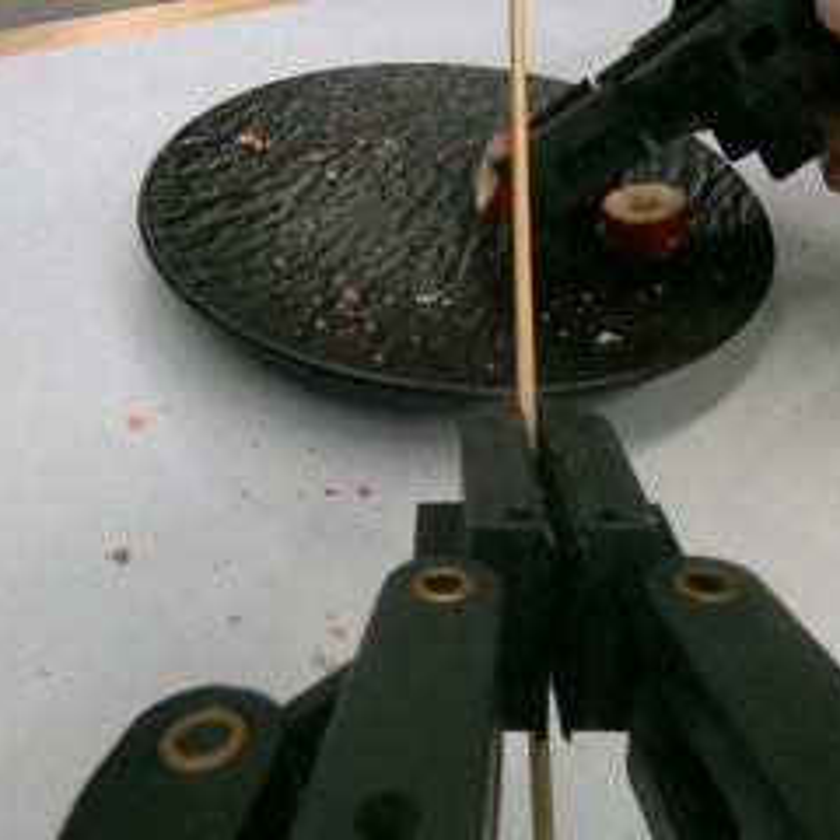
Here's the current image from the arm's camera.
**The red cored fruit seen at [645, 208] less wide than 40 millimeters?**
Yes.

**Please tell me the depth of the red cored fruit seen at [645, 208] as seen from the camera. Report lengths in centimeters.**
25.3 centimeters.

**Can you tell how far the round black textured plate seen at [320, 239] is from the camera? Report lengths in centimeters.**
24.9 centimeters.

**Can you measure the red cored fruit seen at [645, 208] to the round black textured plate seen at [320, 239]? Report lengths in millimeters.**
108 millimeters.

